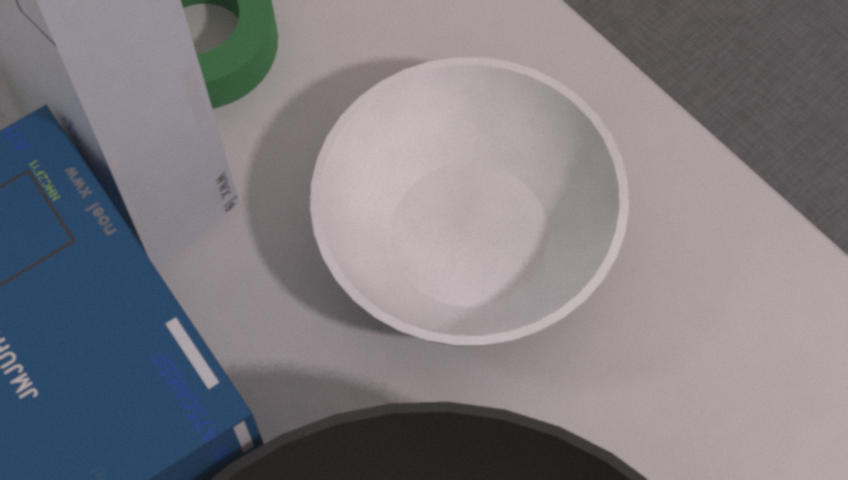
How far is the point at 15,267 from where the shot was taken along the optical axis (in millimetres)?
477

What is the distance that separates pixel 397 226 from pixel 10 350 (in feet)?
0.50

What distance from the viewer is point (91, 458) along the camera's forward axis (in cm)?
45.4

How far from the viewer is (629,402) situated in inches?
21.54

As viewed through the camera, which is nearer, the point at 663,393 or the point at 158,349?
the point at 158,349

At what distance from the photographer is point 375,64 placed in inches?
23.63

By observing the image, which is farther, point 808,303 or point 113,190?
point 808,303

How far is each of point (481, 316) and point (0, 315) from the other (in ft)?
0.52

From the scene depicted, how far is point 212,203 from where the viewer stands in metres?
0.56

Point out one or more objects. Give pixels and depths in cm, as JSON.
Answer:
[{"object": "bowl", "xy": [469, 201], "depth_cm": 57.3}]

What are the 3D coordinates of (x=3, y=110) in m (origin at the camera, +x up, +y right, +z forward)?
(0.045, -0.146, 0.588)

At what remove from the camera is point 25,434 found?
457mm

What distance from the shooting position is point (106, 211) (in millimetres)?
484

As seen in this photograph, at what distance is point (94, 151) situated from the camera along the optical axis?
0.50m

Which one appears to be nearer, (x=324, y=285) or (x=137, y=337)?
(x=137, y=337)

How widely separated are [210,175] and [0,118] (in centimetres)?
9.5

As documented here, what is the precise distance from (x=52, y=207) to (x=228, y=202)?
0.10 meters

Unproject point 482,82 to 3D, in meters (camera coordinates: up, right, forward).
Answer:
(0.053, 0.020, 0.566)
